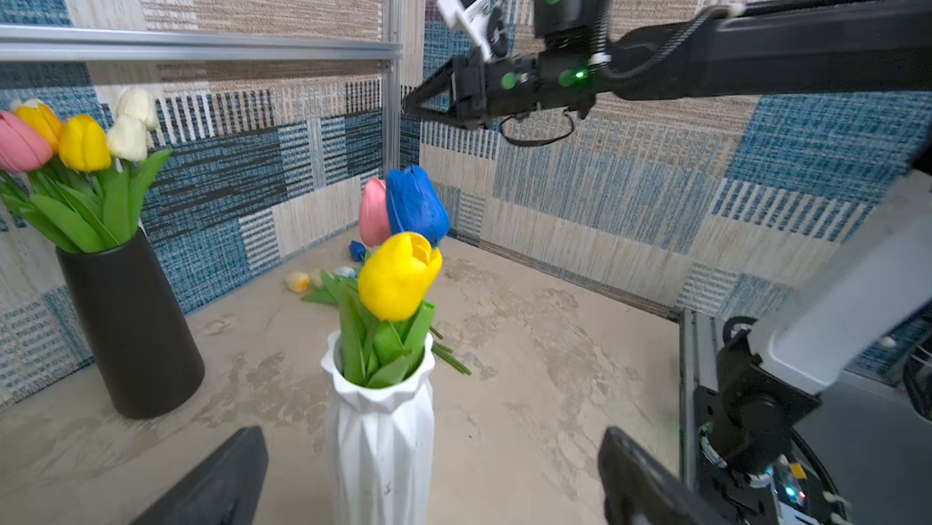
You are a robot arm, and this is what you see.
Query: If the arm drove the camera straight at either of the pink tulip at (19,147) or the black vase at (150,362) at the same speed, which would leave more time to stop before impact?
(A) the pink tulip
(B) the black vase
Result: B
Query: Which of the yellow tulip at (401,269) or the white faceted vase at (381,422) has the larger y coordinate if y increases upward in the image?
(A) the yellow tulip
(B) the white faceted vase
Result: A
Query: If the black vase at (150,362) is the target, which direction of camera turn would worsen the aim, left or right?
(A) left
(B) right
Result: B
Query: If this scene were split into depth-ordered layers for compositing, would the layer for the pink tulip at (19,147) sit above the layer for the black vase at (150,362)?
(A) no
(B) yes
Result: B
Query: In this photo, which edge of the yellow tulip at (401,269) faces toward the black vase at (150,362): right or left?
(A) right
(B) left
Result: B
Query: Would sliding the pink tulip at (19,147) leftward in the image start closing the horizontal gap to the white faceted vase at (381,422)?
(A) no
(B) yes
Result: A
